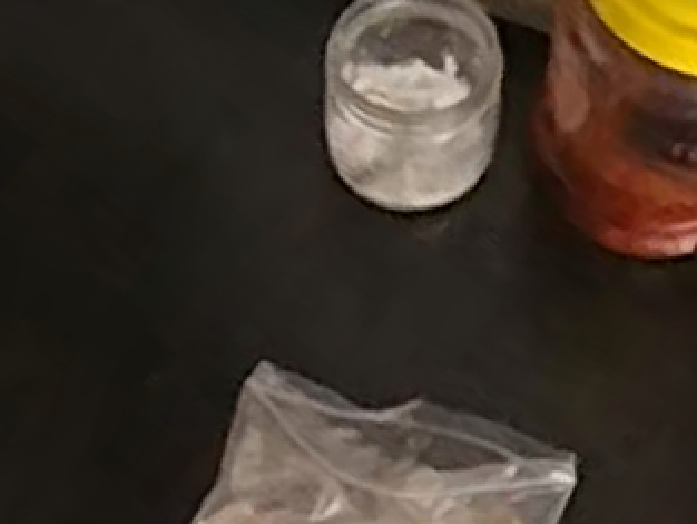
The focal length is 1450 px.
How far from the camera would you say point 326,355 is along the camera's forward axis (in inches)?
27.85

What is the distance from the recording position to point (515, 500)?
582 mm

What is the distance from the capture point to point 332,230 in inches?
29.10

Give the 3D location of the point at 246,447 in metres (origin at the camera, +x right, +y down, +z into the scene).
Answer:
(-0.043, 0.077, 0.606)

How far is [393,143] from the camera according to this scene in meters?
0.732

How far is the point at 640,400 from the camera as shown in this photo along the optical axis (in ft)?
2.337

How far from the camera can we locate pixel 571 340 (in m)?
0.724

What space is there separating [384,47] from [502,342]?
0.529 ft

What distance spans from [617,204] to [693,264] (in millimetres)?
85

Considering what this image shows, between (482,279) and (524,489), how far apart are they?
174 mm

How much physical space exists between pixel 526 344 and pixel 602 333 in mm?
40

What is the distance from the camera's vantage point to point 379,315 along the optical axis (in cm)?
72.1

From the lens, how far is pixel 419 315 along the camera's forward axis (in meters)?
0.720

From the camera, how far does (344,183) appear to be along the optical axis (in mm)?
738

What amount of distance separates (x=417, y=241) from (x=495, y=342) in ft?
0.215

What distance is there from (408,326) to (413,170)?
0.254ft

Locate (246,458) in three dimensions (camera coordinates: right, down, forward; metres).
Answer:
(-0.043, 0.082, 0.607)

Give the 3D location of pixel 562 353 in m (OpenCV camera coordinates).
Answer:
(0.106, 0.045, 0.721)
